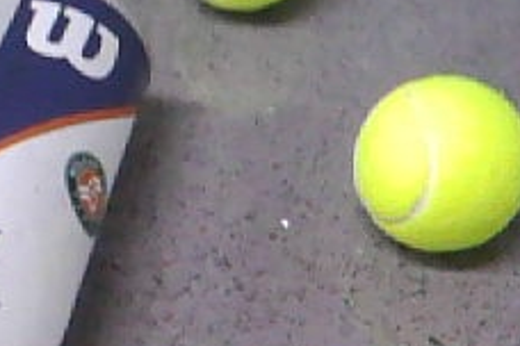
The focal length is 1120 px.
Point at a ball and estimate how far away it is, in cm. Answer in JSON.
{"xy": [445, 144], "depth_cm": 39.7}
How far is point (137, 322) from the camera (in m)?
0.41
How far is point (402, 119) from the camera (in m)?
0.41
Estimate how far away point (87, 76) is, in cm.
40.3
